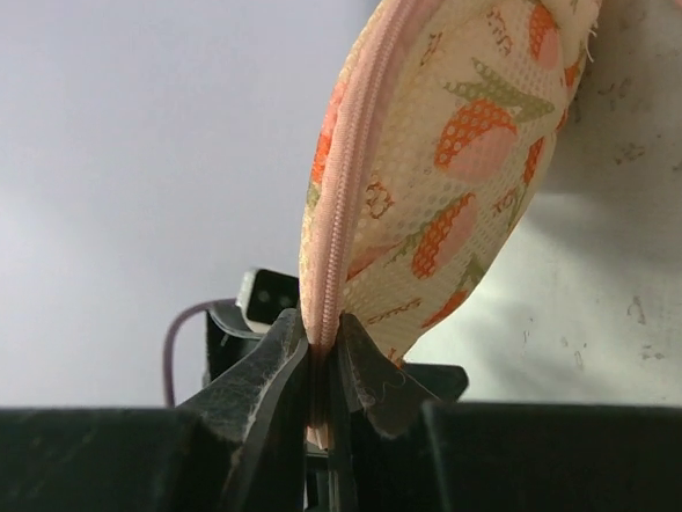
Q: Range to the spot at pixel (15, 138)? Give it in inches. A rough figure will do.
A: 27
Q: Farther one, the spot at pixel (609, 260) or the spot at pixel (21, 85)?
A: spot at pixel (21, 85)
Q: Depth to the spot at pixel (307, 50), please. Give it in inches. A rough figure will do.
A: 29
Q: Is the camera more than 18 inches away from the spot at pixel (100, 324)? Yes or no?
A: Yes
